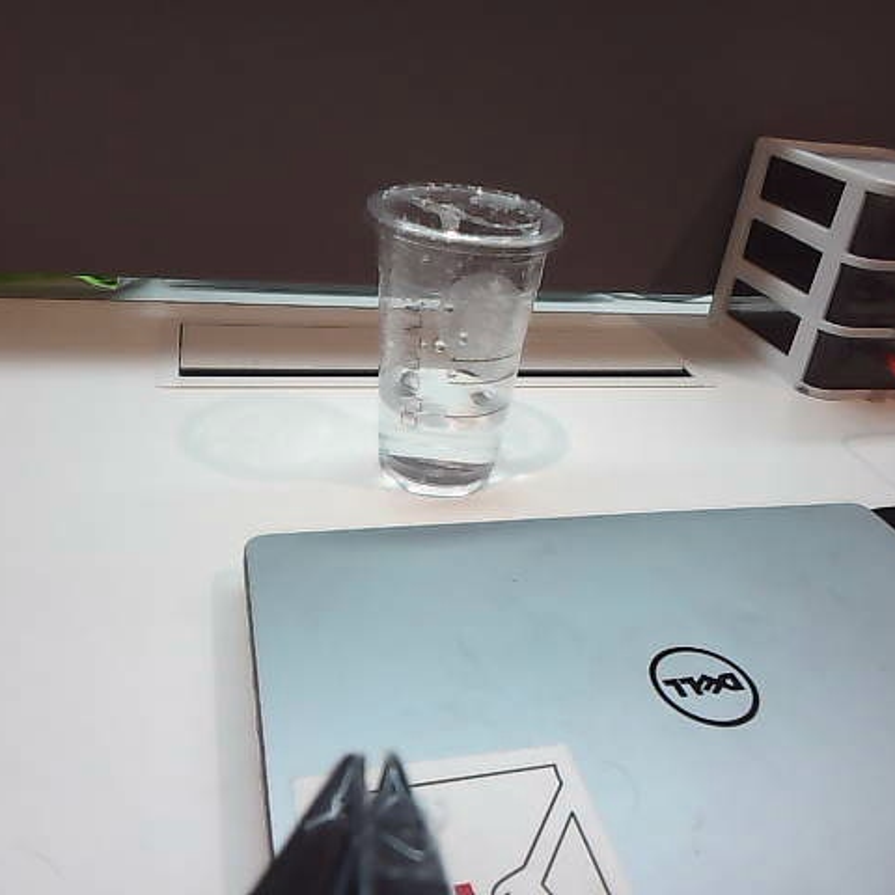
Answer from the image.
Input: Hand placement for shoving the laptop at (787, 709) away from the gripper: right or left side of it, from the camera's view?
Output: left
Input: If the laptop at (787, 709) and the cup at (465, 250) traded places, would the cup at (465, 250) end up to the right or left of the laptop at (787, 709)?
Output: right
